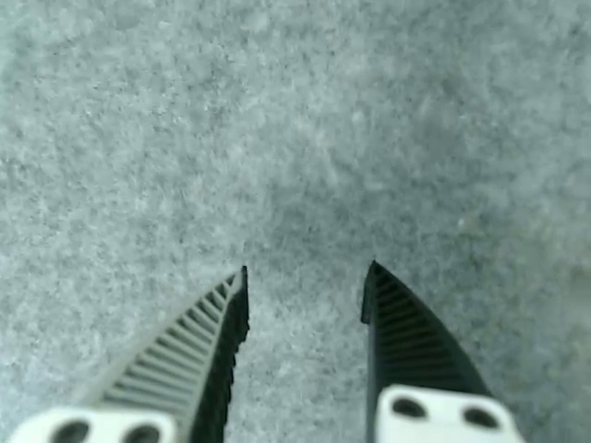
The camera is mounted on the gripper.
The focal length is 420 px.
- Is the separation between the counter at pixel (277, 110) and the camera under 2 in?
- no
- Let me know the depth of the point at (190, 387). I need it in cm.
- around 8 cm
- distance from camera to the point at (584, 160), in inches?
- around 5 in
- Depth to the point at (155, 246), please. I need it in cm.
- around 14 cm
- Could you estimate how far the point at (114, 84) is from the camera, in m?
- around 0.14 m
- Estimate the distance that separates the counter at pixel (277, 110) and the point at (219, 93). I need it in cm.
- around 2 cm
